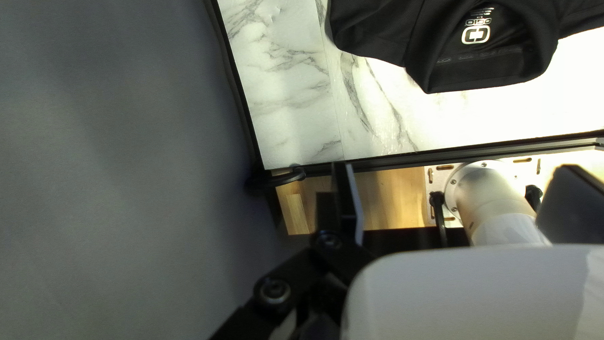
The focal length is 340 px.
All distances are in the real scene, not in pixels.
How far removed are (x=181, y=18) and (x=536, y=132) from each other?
0.570 meters

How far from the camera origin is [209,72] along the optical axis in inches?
22.02

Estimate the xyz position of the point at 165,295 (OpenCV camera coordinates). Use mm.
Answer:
(-170, 144, 418)

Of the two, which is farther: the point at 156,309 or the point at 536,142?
the point at 536,142

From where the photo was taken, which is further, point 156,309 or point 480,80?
point 480,80

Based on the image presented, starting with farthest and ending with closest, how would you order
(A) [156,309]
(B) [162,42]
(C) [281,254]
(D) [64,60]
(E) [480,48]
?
(C) [281,254] > (E) [480,48] > (B) [162,42] > (A) [156,309] > (D) [64,60]

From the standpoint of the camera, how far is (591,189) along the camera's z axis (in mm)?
122

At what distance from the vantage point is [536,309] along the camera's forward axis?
0.064m

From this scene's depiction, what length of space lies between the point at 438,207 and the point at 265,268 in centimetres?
36.2

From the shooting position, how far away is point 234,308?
56.8cm

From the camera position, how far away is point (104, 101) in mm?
357

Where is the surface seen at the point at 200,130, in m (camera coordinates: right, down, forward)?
(-0.158, -0.073, 0.522)

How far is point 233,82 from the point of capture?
23.76 inches

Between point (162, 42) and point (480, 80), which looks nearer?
point (162, 42)

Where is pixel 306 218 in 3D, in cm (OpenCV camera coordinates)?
(0.7, 8.3, 70.9)

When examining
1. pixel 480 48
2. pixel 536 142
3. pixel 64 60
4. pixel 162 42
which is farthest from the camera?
pixel 536 142

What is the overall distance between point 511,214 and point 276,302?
0.434 m

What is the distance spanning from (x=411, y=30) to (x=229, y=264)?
0.466 meters

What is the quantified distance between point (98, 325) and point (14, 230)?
0.121 metres

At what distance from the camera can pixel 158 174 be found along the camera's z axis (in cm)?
42.7

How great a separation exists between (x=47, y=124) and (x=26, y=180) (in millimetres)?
53

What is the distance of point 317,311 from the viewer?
0.339 feet

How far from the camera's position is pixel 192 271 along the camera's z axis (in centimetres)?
47.4
